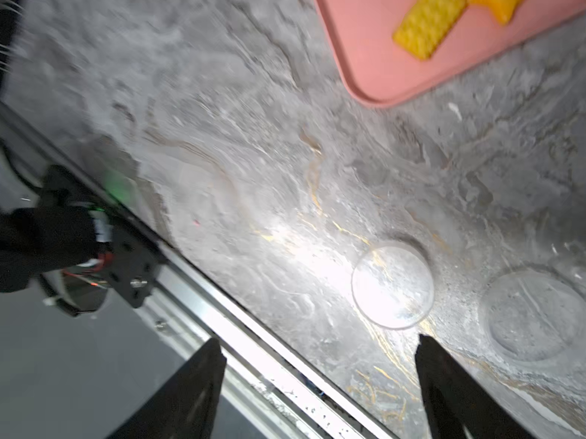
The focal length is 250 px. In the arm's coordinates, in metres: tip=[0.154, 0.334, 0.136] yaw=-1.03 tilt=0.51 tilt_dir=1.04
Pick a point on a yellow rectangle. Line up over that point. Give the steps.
Yellow rectangle: at (428, 24)
Where the gripper would land: (362, 269)
Offset right in the picture ≈ 0.049 m
Offset up in the picture ≈ 0.177 m
Picture right, in the arm's axes = (cos(yaw), sin(yaw)) = (cos(-1.03), sin(-1.03)) = (0.515, -0.857)
Picture up, in the arm's axes = (-sin(yaw), cos(yaw)) = (0.857, 0.515)
Move = offset right × picture right + offset up × picture up = 0.049 × (0.515, -0.857) + 0.177 × (0.857, 0.515) = (0.177, 0.049) m
Goal = tip + move = (0.154, 0.334) + (0.177, 0.049) = (0.331, 0.383) m
Distance to move = √(0.177² + 0.049²) = 0.184 m
Lined up before moving (within 0.02 m)? 0.184 ≥ 0.02, so no
